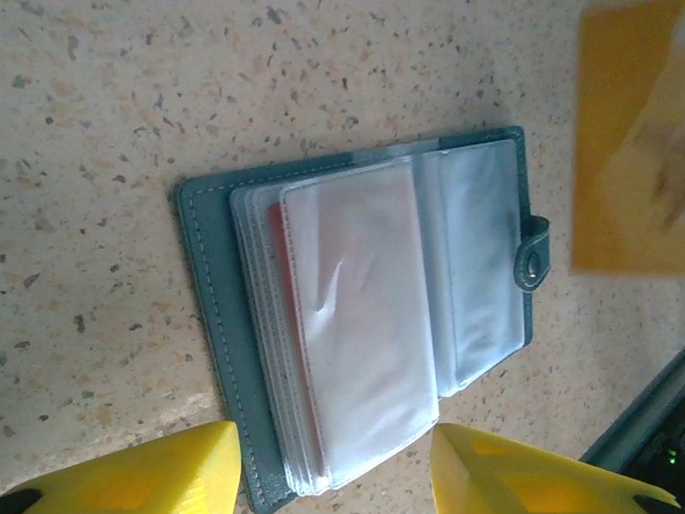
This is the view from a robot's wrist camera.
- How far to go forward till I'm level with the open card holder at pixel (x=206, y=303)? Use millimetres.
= 37
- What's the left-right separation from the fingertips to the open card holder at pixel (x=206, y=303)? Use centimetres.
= left: 3
